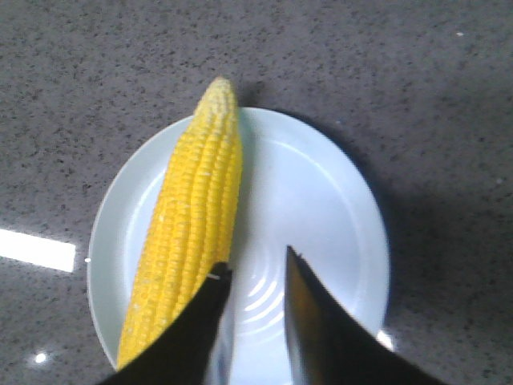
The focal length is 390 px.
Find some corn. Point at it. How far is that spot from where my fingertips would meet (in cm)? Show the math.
Where the fingertips would meet: at (264, 291), depth ≈ 11.7 cm
Corn: at (191, 226), depth ≈ 20.5 cm
Ahead = object depth - fingertip depth = 20.5 - 11.7 = 8.8 cm
Right of the fingertips ≈ -3.6 cm
Down from the fingertips ≈ -0.9 cm
Distance = √(ahead² + right² + down²) = √(8.8² + (-3.6)² + (-0.9)²) = 9.6 cm
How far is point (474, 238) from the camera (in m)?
0.203
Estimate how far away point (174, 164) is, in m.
0.215
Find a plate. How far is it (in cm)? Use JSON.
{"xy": [307, 200], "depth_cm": 22.7}
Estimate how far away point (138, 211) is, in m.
0.264
